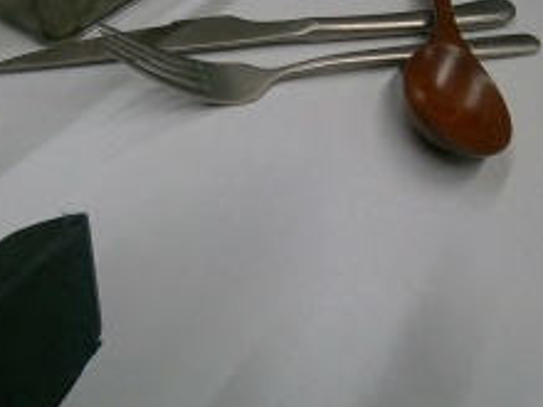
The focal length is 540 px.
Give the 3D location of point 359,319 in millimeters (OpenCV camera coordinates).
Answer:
(25, 33, 151)

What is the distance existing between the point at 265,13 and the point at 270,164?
89mm

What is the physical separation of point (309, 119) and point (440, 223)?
0.201 feet

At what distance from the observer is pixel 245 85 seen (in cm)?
20.5

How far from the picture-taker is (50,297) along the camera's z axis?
0.240 ft

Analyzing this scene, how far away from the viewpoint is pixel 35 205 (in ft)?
0.549

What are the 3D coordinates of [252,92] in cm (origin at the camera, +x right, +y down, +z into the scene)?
(-0.7, -4.2, 20.3)

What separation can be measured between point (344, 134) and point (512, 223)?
0.217ft

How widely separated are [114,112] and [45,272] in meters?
0.131

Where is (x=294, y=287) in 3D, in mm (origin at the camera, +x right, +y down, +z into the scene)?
(7, 24, 156)

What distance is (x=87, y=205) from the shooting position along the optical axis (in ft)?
0.553

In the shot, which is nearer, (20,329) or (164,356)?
(20,329)

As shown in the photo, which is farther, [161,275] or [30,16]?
[30,16]

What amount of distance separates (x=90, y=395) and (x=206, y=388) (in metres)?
0.028

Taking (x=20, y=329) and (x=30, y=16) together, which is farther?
(x=30, y=16)

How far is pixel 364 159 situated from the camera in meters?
0.189

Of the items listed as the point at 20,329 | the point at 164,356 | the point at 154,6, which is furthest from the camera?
the point at 154,6

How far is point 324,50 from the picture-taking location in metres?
0.225

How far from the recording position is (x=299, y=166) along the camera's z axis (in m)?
0.184

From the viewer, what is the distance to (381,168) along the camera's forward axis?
18.6 cm

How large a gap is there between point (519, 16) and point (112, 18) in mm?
191

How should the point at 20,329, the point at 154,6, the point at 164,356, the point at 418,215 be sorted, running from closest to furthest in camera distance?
the point at 20,329, the point at 164,356, the point at 418,215, the point at 154,6

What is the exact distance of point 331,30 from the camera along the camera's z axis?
0.227m
